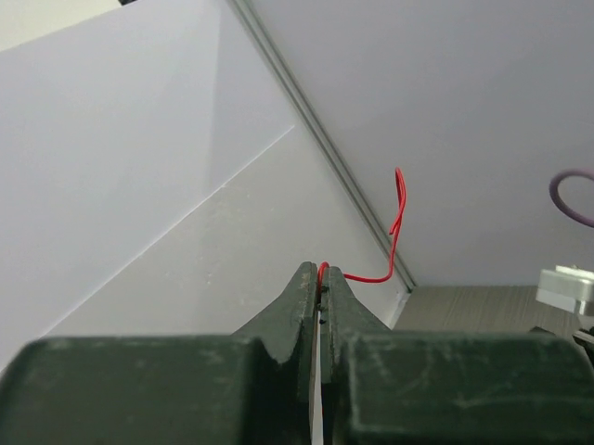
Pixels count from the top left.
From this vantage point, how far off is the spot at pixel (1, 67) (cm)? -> 61.9
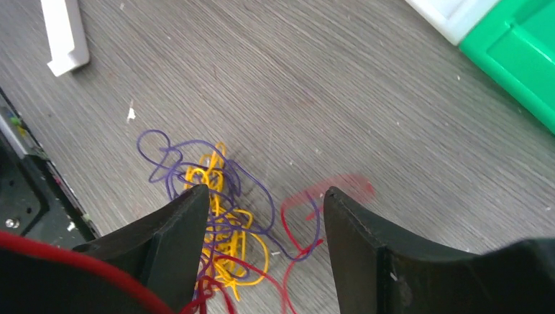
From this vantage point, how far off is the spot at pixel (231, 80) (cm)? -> 27.5
